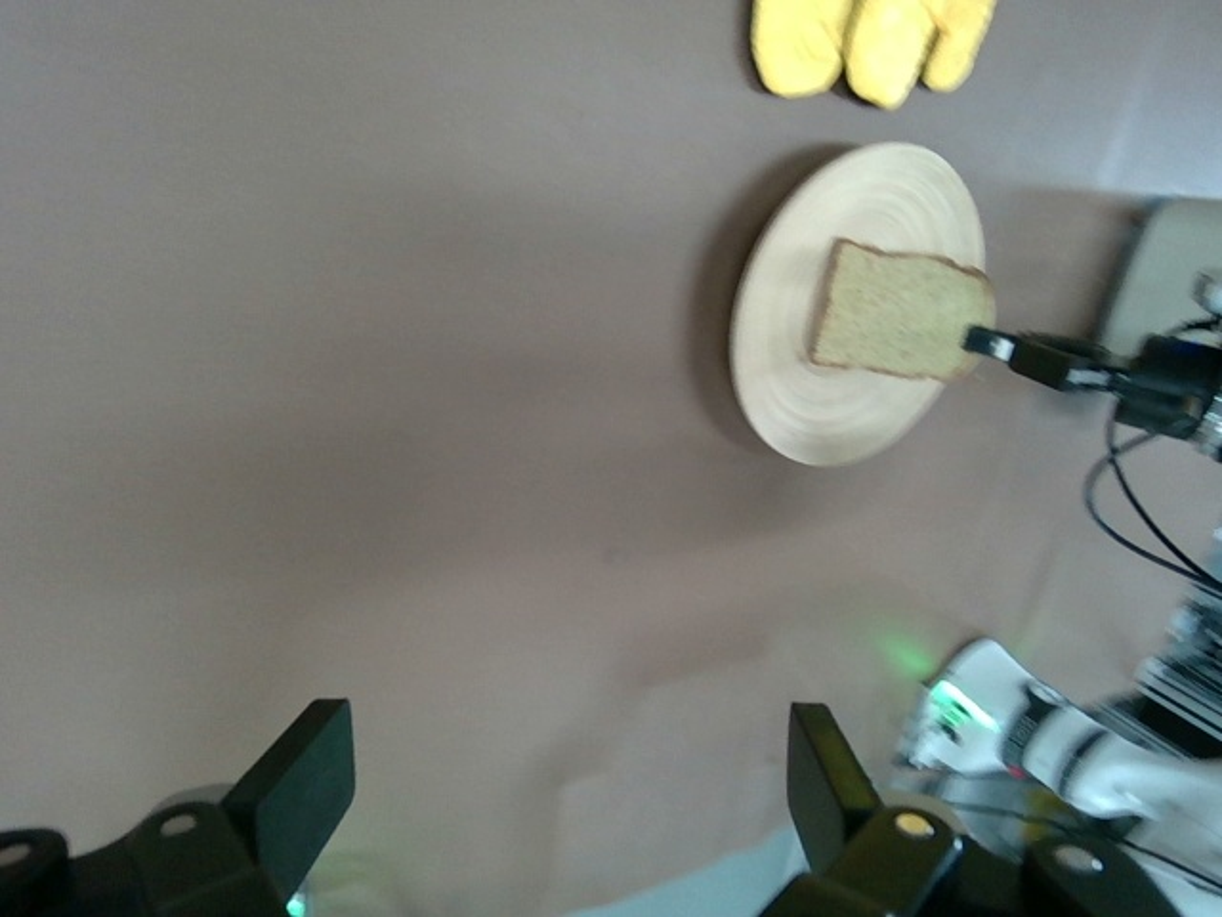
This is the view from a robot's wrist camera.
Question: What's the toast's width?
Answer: 11.8 cm

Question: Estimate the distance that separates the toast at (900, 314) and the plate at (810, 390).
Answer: 11.2 cm

